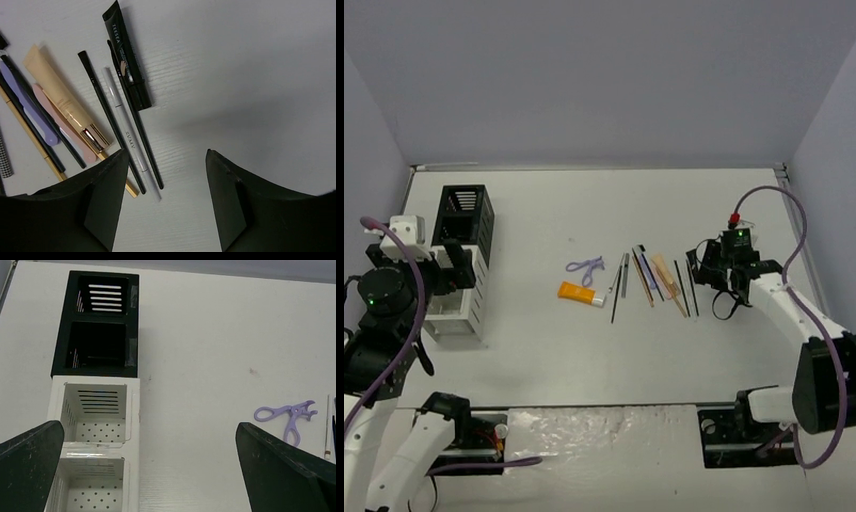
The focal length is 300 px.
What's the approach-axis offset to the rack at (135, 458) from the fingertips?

0.07m

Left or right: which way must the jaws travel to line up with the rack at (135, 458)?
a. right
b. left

b

